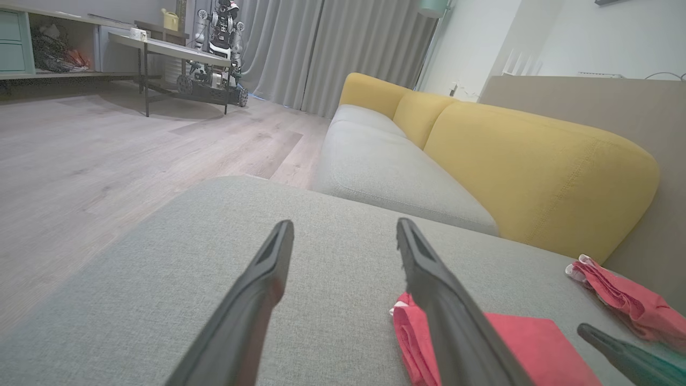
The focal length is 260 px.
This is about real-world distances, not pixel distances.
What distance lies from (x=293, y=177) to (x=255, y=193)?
1.036 metres

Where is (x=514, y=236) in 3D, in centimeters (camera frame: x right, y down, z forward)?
(52.8, 15.3, 78.4)

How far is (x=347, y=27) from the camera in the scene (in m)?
3.388

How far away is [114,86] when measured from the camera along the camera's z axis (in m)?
2.277

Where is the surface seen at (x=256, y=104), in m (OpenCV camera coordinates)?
(-1.044, -0.999, 3.204)

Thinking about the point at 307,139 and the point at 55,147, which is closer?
the point at 55,147

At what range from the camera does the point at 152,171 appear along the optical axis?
1.197 m

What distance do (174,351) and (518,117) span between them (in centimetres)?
118.2

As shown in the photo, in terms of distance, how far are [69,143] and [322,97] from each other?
2.897m

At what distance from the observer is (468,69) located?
6.896 feet

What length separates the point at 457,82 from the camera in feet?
7.310

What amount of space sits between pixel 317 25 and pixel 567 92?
10.363 feet

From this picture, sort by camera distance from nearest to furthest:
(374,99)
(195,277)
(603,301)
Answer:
(195,277)
(603,301)
(374,99)

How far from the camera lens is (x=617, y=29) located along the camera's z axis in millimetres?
1165

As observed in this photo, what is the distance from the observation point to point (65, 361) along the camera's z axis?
0.610 ft

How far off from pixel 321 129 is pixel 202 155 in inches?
60.88

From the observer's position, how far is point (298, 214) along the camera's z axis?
441 mm

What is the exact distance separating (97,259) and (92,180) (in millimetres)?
1067

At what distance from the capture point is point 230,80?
277.6 cm

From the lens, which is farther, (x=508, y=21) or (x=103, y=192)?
(x=508, y=21)

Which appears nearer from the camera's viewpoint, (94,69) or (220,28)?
(94,69)

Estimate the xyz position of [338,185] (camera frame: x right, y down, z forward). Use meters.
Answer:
(-0.008, -0.001, 0.745)

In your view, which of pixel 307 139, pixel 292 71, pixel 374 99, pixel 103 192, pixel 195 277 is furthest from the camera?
pixel 292 71
